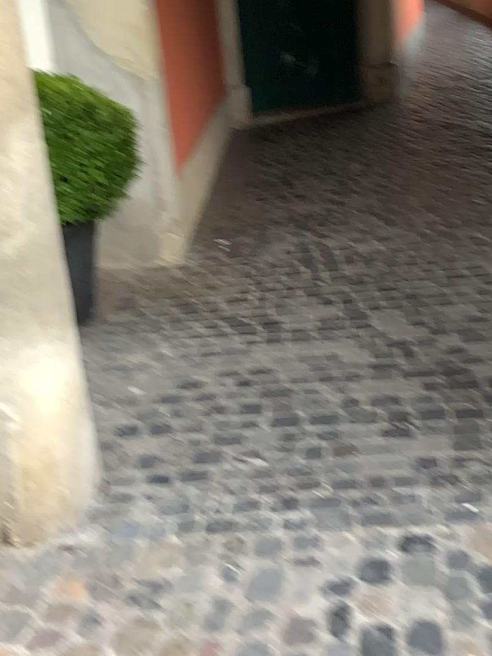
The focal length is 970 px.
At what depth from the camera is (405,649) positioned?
6.89 ft

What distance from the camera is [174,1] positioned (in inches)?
181

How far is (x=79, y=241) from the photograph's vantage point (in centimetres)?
369

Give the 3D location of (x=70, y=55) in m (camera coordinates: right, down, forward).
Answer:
(-0.76, -1.18, 4.15)

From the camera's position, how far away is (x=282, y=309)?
3870mm

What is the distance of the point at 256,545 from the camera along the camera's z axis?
2.49 m

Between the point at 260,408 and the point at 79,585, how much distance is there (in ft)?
2.95

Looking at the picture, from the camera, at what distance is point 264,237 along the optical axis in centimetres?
472

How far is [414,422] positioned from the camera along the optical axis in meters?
2.94

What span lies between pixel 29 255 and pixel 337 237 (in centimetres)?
244

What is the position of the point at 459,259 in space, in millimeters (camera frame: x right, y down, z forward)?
(941, -299, 4202)

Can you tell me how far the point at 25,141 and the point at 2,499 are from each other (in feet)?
3.03

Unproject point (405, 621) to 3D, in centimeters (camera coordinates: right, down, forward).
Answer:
(35, 64, 217)

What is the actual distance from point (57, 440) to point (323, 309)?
1.52m

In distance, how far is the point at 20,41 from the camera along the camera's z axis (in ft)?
7.57

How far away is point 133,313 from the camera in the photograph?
395cm
